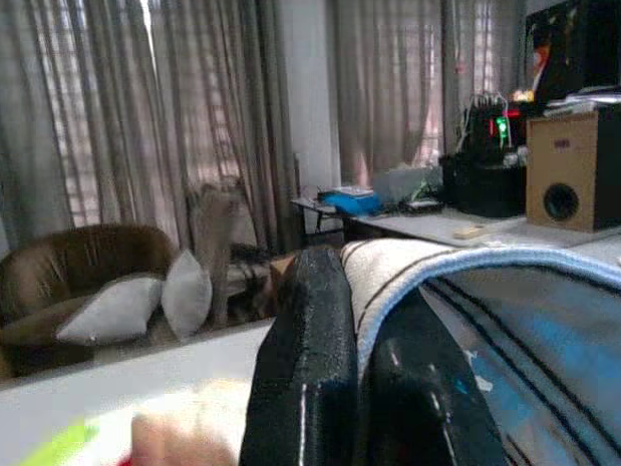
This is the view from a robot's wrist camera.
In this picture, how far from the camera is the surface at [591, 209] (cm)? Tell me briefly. 110.8 cm from the camera.
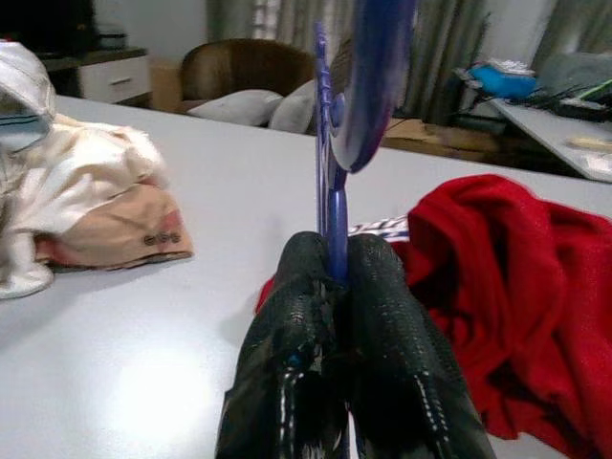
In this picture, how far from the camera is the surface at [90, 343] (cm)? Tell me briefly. 27.3 cm from the camera.
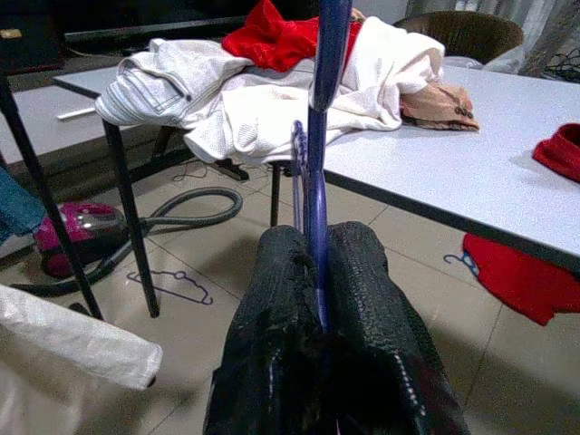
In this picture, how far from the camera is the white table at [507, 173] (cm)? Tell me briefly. 42.1 cm from the camera.
